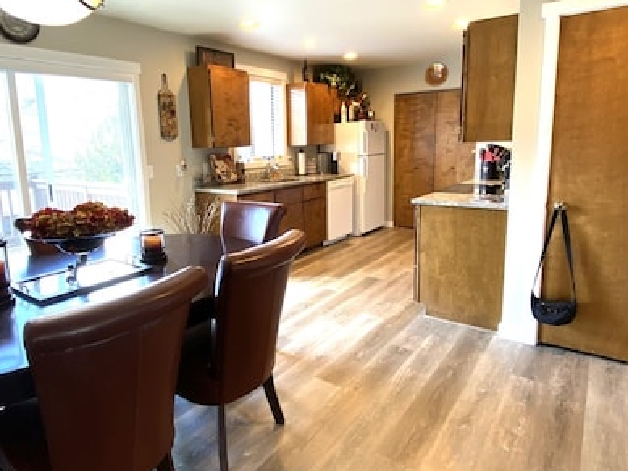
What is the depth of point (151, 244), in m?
2.03
